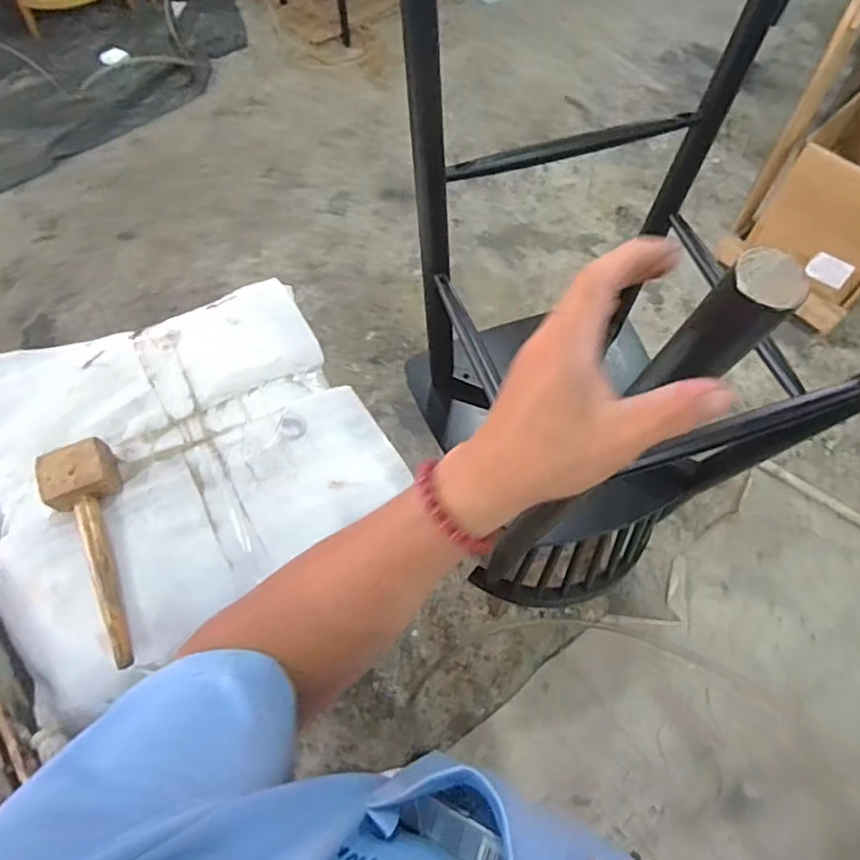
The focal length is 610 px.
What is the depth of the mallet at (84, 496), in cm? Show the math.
Edges: (53, 450), (132, 666)
Actual span ~ 26.8 cm
Apparent span = sqrt((132 - 53)**2 + (666 - 450)**2) = 230 px
Depth = focal length * actual span / apparent span = 610 * 26.8 / 230 = 71.1 cm
